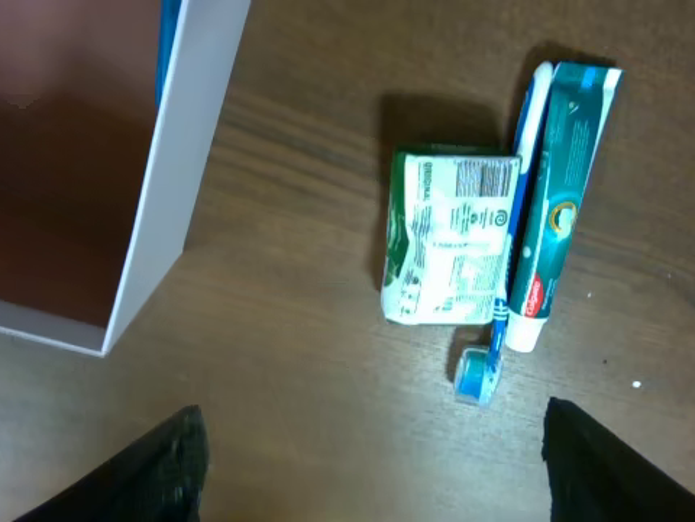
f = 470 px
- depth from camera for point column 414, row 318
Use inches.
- About 9.1 in from the camera.
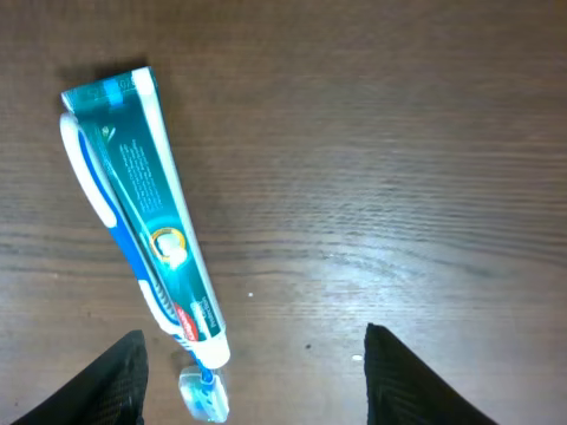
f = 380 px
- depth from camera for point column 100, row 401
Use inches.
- About 2.5 in from the camera.
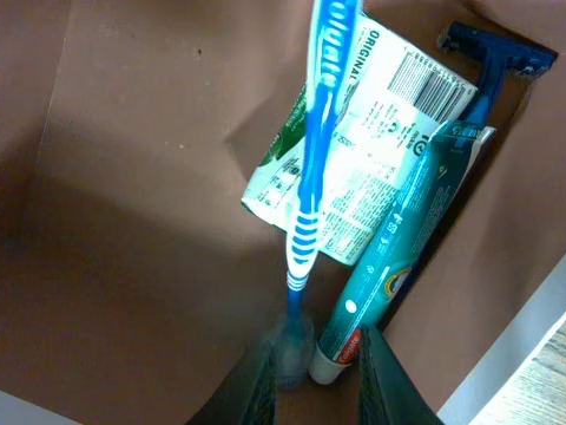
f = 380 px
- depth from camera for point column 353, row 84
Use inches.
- About 5.2 in from the camera.
